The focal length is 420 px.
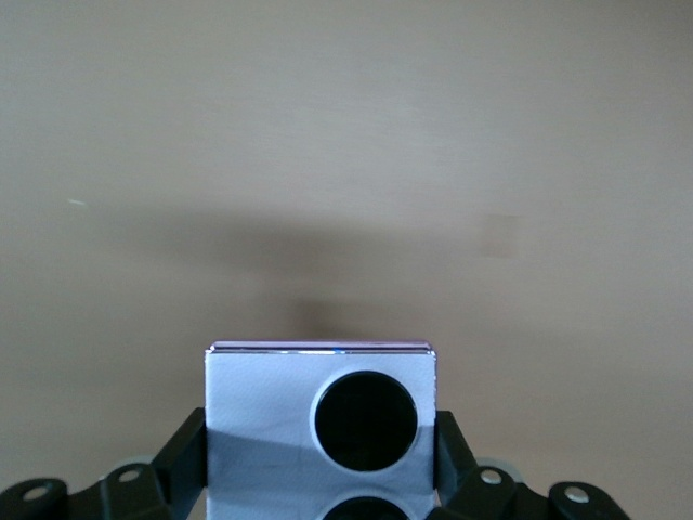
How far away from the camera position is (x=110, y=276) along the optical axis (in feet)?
0.913

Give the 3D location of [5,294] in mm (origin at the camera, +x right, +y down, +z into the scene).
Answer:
(-229, 20, 277)

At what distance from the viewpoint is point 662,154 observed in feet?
0.914

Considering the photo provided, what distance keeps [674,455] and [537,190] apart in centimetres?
24.0

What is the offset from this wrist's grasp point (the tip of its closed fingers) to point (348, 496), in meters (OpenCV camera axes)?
(0.010, 0.009, -0.036)

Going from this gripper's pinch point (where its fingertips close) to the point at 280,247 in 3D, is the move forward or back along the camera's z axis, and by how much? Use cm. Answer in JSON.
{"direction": "forward", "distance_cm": 11.6}

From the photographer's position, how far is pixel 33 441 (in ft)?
0.977

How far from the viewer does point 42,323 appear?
0.282 m

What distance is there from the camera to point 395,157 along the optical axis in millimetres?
272

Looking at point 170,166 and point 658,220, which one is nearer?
point 170,166

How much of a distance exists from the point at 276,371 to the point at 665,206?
11.63 inches

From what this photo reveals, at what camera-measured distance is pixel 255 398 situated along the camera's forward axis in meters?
0.129

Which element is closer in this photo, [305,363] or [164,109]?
[305,363]

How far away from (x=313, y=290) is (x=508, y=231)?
0.454 ft

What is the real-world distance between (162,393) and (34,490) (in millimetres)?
207

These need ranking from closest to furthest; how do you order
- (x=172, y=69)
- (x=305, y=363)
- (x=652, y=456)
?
(x=305, y=363)
(x=172, y=69)
(x=652, y=456)

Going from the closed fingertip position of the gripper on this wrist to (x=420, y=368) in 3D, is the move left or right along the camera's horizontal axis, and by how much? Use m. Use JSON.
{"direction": "right", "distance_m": 0.032}

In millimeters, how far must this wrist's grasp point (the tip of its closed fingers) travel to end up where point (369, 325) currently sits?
133

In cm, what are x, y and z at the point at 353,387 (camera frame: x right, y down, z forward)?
(0.1, 3.7, 12.7)

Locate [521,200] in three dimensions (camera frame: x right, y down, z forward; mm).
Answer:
(115, -43, 281)

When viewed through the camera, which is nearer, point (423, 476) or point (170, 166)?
point (423, 476)

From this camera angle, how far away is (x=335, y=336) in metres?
0.294

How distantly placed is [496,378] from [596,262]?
10.8cm

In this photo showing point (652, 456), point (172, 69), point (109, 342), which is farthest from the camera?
point (652, 456)

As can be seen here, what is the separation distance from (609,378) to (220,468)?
296mm

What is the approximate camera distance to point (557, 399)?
31.1 centimetres

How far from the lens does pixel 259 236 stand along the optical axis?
0.278m
